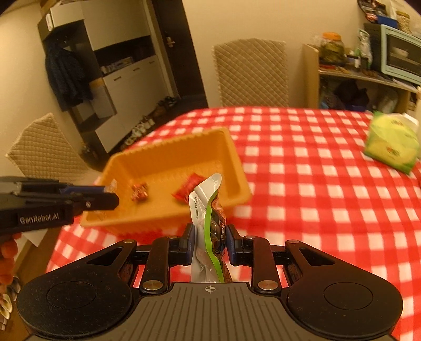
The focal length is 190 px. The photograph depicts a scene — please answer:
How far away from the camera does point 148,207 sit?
36.2 centimetres

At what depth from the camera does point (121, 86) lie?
207.4 cm

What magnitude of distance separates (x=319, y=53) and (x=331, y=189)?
3.403 feet

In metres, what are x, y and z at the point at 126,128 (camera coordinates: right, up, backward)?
(-1.052, 0.680, -2.285)

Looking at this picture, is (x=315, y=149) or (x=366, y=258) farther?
(x=315, y=149)

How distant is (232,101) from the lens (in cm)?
115.1

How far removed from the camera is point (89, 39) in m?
1.438

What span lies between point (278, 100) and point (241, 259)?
1.167 m

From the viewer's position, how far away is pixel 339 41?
717 mm

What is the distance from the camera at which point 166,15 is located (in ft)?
7.244

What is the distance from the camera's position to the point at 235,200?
0.249m

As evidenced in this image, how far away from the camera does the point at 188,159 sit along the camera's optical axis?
0.424 m

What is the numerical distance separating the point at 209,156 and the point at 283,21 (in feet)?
3.666

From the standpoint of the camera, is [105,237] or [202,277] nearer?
[202,277]

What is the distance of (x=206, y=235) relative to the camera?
0.394ft

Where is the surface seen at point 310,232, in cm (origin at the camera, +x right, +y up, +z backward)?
(14.8, -7.5, -25.7)

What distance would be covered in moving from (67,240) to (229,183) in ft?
1.221

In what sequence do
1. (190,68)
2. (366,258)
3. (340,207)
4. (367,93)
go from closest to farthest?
(366,258) < (340,207) < (367,93) < (190,68)

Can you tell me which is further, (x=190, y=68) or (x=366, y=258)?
(x=190, y=68)

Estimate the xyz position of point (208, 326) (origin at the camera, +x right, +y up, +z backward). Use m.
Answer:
(0.000, -0.037, -0.041)

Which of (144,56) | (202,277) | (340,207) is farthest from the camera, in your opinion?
(144,56)

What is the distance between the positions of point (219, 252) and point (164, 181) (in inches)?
12.35

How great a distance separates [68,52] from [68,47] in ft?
0.630
